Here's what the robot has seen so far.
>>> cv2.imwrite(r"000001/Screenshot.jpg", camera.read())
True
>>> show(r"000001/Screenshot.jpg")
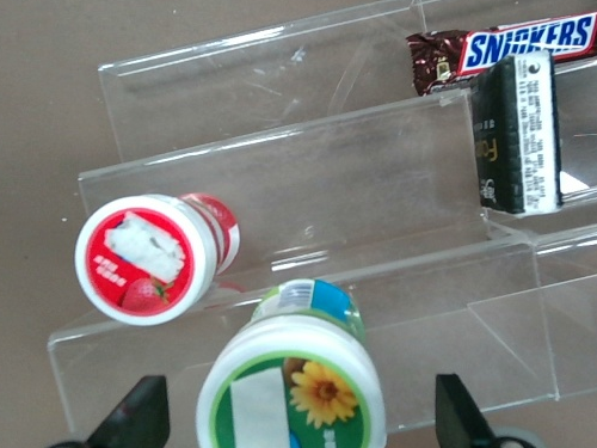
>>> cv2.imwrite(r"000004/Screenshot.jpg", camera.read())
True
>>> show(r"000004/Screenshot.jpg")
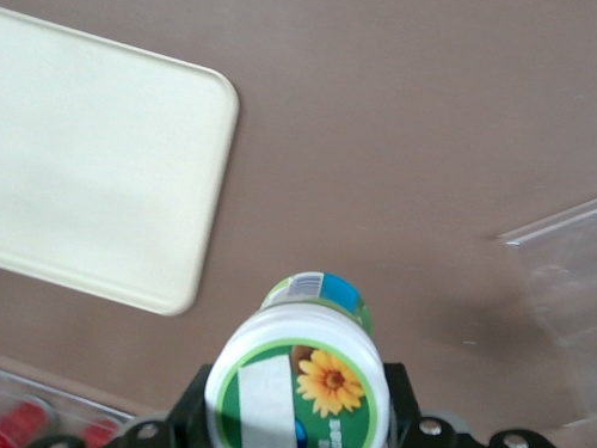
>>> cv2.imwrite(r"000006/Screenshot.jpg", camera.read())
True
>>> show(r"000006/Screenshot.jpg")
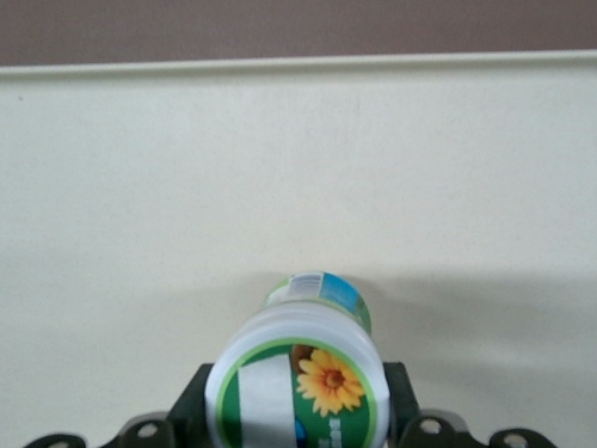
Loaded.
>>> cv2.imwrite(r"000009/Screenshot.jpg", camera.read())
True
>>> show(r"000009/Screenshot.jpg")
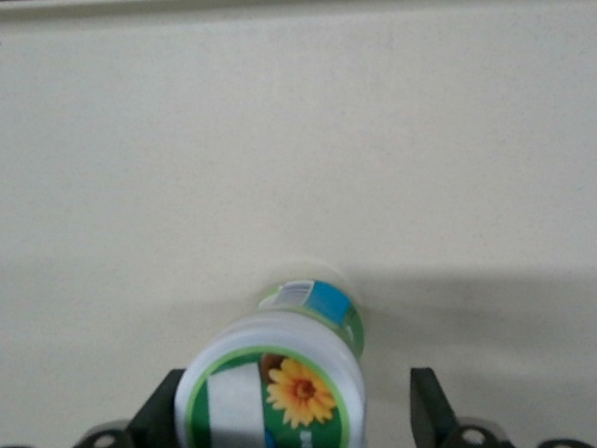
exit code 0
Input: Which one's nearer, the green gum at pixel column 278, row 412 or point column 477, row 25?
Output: The green gum at pixel column 278, row 412.
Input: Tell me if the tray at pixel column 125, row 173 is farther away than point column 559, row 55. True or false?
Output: True.
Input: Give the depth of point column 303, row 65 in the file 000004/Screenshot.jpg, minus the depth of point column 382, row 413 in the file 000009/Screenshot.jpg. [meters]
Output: 0.250 metres.
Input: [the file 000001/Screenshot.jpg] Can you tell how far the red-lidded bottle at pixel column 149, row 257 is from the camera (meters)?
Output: 0.193 metres.
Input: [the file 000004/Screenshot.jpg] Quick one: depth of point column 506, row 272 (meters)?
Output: 0.474 metres.
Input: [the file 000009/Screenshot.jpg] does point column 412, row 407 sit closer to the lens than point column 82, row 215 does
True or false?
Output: True.
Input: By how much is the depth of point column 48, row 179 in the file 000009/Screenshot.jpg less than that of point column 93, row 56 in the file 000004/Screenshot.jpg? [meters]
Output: 0.256 metres.
